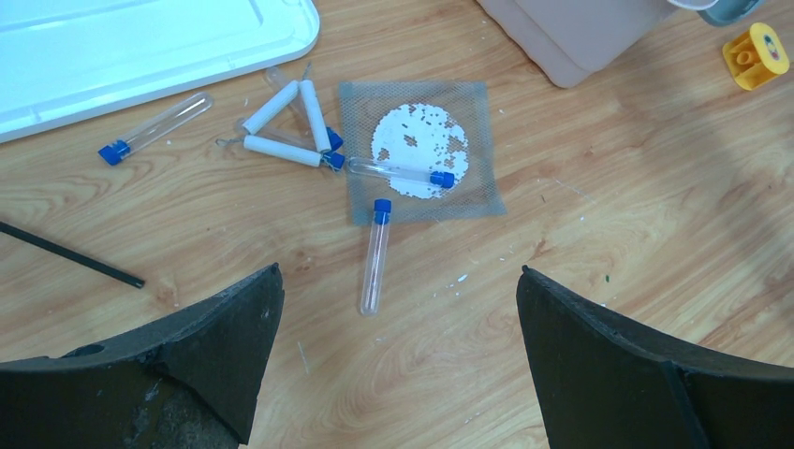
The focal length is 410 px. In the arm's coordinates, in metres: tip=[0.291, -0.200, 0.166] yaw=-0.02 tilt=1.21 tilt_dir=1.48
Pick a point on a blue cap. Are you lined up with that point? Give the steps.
Blue cap: pixel (442, 178)
Spot straight below the gripper: (358, 315)
Gap right in the picture ≈ 0.061 m
Gap up in the picture ≈ 0.108 m
Picture right, in the arm's axes = (cos(yaw), sin(yaw)) = (cos(-0.02), sin(-0.02)) = (1.000, -0.020)
Picture up, in the arm's axes = (-sin(yaw), cos(yaw)) = (0.020, 1.000)
Move = gap right · picture right + gap up · picture up = 0.061 · (1.000, -0.020) + 0.108 · (0.020, 1.000) = (0.063, 0.107) m
Target = tip + move = (0.291, -0.200) + (0.063, 0.107) = (0.354, -0.093) m
Distance to move = √(0.063² + 0.107²) = 0.124 m
Lined up (within 0.02 m)? 0.124 ≥ 0.02, so no
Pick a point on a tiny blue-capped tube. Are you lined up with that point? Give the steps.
Tiny blue-capped tube: pixel (378, 234)
Spot straight below the gripper: (358, 315)
Gap right in the picture ≈ 0.011 m
Gap up in the picture ≈ 0.057 m
Picture right, in the arm's axes = (cos(yaw), sin(yaw)) = (cos(-0.02), sin(-0.02)) = (1.000, -0.020)
Picture up, in the arm's axes = (-sin(yaw), cos(yaw)) = (0.020, 1.000)
Move = gap right · picture right + gap up · picture up = 0.011 · (1.000, -0.020) + 0.057 · (0.020, 1.000) = (0.012, 0.057) m
Target = tip + move = (0.291, -0.200) + (0.012, 0.057) = (0.303, -0.143) m
Distance to move = √(0.012² + 0.057²) = 0.058 m
Lined up (within 0.02 m)? 0.058 ≥ 0.02, so no
